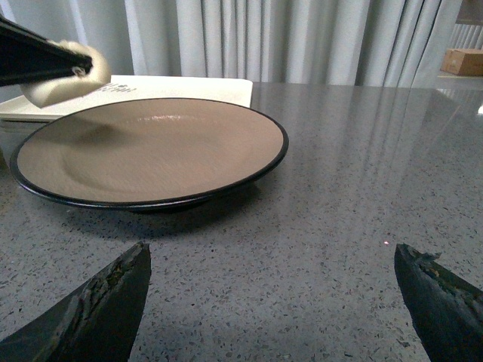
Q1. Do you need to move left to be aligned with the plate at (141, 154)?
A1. yes

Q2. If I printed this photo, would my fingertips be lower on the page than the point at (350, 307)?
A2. No.

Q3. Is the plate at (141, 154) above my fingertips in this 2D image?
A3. Yes.

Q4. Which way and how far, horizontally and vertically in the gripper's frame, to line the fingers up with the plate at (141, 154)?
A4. Left 0.105m and down 0.050m.

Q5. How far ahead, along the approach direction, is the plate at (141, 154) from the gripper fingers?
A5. About 0.188m.

